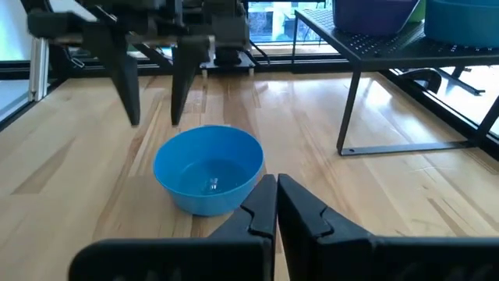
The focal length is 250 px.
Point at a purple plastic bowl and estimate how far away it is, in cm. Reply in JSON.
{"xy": [375, 18], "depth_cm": 33.5}
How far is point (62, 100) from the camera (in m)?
0.484
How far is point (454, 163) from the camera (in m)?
0.339
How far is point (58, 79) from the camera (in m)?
0.550
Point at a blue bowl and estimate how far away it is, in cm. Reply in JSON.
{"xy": [208, 161], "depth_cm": 32.5}
